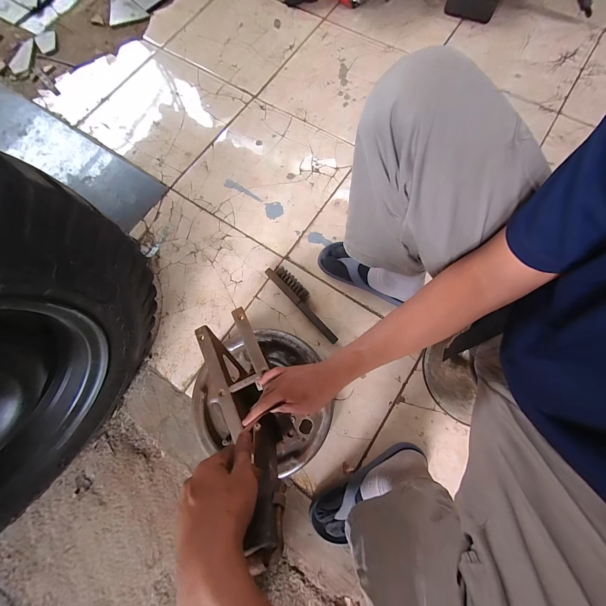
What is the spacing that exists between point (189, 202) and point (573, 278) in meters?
0.814

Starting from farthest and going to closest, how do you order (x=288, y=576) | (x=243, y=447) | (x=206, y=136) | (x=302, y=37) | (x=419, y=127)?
(x=302, y=37) → (x=206, y=136) → (x=288, y=576) → (x=243, y=447) → (x=419, y=127)

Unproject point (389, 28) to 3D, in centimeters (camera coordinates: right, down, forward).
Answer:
(28.9, -91.5, 91.7)

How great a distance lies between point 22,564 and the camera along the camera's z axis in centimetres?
56.4

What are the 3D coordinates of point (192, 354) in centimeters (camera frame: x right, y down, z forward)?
(-26.5, 12.4, 65.9)

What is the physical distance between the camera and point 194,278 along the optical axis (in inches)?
28.10

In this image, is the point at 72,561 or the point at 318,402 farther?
the point at 72,561

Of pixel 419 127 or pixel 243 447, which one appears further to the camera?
pixel 243 447

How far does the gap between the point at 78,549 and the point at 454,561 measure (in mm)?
737

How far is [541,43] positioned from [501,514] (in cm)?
130.0

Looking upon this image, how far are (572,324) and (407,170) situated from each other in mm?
214

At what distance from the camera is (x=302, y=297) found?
656 mm

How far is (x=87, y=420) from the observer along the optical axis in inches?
21.10

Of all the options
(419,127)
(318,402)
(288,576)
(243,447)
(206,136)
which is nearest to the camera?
(419,127)

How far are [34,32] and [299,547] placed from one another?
174.8 centimetres

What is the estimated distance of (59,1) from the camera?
38.39 inches

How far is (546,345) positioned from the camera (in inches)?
11.25

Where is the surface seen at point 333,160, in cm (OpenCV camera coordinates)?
(8.9, -41.3, 79.7)

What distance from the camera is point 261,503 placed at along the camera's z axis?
0.269 meters

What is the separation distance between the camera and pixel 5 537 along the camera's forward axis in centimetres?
57.7

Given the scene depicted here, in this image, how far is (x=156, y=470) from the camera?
601 millimetres

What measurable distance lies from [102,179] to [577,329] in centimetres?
105.8

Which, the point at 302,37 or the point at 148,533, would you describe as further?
the point at 302,37
